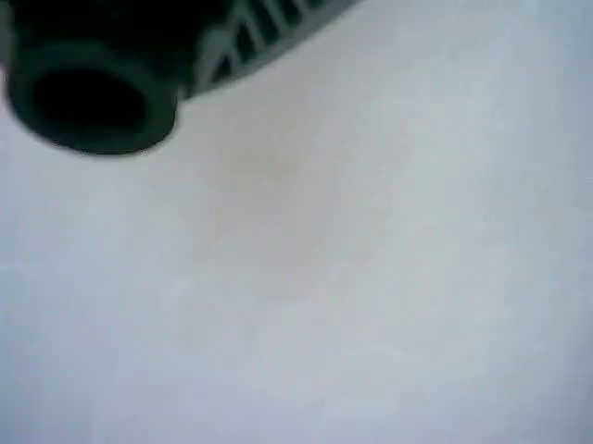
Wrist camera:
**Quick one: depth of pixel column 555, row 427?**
206mm

